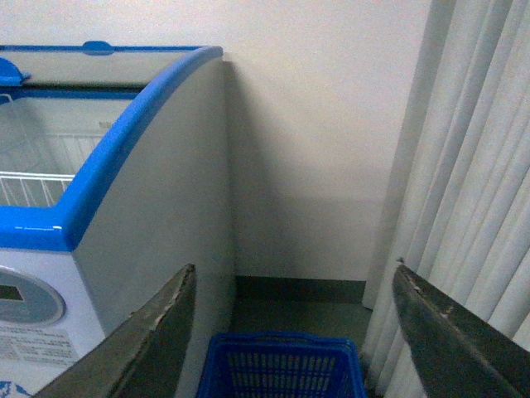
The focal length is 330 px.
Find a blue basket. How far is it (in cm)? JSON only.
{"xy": [269, 364], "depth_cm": 79.2}
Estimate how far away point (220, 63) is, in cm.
72.7
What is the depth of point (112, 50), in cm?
69.6
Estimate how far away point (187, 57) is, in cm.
53.9
